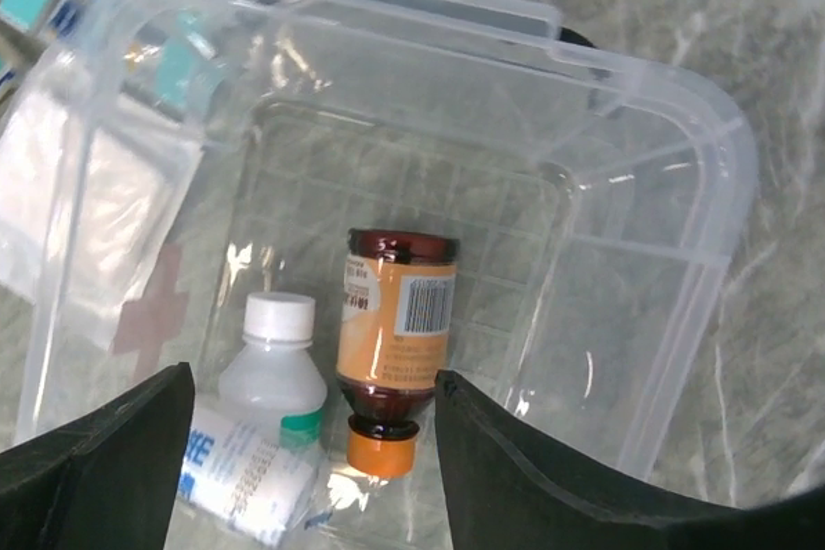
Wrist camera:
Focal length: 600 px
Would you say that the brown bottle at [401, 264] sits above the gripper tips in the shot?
yes
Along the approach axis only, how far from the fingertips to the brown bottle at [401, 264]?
roughly 7.5 cm
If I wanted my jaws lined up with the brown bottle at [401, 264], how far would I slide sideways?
3.1 cm to the right
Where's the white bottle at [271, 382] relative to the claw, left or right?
left
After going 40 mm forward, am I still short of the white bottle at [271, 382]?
yes
